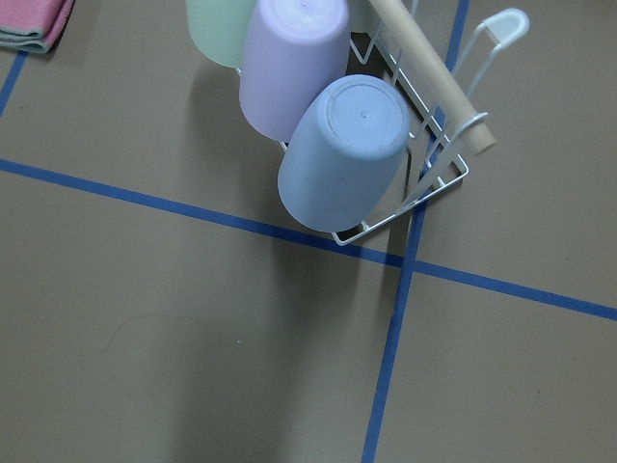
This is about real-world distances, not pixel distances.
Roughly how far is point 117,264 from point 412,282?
25.6cm

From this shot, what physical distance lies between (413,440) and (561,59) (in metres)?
0.376

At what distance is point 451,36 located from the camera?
430 millimetres

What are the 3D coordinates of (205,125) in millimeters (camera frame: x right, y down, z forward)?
(-95, -96, 410)

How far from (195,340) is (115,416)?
0.087 meters

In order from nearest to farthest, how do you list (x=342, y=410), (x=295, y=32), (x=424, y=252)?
(x=295, y=32), (x=342, y=410), (x=424, y=252)

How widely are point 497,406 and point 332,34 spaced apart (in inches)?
12.38

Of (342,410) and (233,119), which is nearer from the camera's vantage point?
(342,410)

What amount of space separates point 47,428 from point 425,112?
42.1 centimetres

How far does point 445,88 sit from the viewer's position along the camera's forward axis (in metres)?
0.230

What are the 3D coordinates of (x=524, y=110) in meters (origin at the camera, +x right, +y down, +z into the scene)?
(0.202, -0.112, 0.415)

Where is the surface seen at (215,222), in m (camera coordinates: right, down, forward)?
(-0.082, -0.007, 0.393)

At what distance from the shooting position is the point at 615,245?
392 mm

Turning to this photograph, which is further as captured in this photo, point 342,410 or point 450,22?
point 450,22

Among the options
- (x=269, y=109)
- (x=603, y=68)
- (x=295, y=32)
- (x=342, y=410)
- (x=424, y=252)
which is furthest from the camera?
(x=603, y=68)

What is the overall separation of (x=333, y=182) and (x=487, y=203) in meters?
0.198

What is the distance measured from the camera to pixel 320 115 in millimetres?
242

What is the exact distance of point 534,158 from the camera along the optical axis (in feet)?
1.334

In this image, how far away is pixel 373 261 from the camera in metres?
0.388

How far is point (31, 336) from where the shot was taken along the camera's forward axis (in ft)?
1.224

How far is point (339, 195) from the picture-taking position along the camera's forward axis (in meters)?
0.273

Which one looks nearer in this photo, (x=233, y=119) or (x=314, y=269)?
(x=314, y=269)

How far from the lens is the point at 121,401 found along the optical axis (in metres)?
0.364
